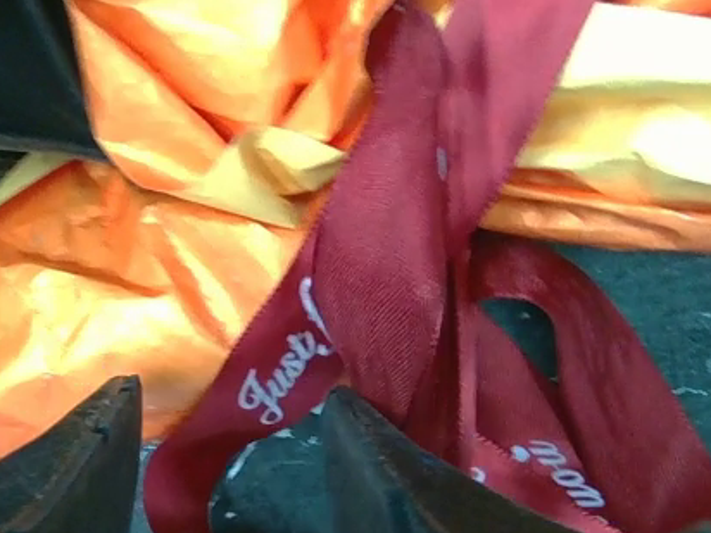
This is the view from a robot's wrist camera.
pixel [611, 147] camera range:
0.133 meters
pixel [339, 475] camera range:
0.128 meters
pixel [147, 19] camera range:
0.132 meters
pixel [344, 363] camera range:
0.143 meters
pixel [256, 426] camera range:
0.157 meters
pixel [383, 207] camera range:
0.134 meters
